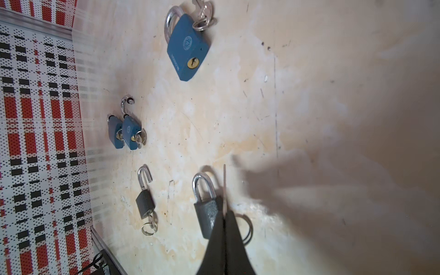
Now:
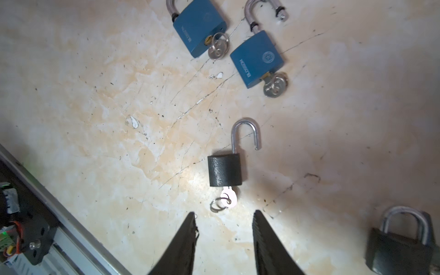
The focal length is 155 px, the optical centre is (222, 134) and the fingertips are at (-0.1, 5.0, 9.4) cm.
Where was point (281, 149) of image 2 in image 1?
[157, 174]
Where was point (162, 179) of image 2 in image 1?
[137, 226]
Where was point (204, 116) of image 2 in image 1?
[135, 176]
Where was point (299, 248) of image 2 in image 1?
[187, 240]
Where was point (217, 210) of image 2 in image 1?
[152, 233]
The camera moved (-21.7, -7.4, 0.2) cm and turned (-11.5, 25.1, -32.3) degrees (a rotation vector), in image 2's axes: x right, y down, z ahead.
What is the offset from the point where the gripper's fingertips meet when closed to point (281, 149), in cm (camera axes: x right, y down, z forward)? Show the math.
In image 1: (157, 174)
Lens distortion: small
Without the rotation = (157, 174) rotated by (11.5, -25.1, 32.3) degrees = (48, 72)
Shift in x = 48 − 281 = -233 px
Pixels from centre = 48 − 222 = -174 px
Depth = (focal length × move right − pixels from centre × move ahead) / shift = (155 × (-21.7) − (-174) × 0.2) / (-233) = (-3363.5 − (-34.8)) / (-233) = -3328.7 / (-233) = 14.3 cm
Right of the camera = (x − centre x) × depth / focal length = (281 − 222) × 14.3 / 155 = 5.4 cm
Down from the camera = (y − centre y) × depth / focal length = (149 − 134) × 14.3 / 155 = 1.4 cm
From the fingertips = (right, down, depth) − fingertips = (5.4, 1.4, 14.3) − (-0.1, 5.0, 9.4) = (5.5, -3.6, 4.9) cm
Between the fingers? no
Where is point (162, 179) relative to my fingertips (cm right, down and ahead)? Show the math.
In image 1: (137, 226)
Lens distortion: small
Without the rotation = (137, 226) rotated by (11.5, -25.1, 32.3) degrees = (-27, 119)
Shift in x = -27 − 162 = -189 px
Pixels from centre = -27 − 222 = -249 px
Depth = (focal length × move right − pixels from centre × move ahead) / shift = (155 × (-21.7) − (-249) × 0.2) / (-189) = (-3363.5 − (-49.8)) / (-189) = -3313.7 / (-189) = 17.5 cm
Right of the camera ≈ -6.9 cm
Down from the camera ≈ 4.8 cm
From the fingertips = (right, down, depth) − fingertips = (-6.9, 4.8, 17.5) − (-0.1, 5.0, 9.4) = (-6.8, -0.2, 8.1) cm
Between the fingers? no
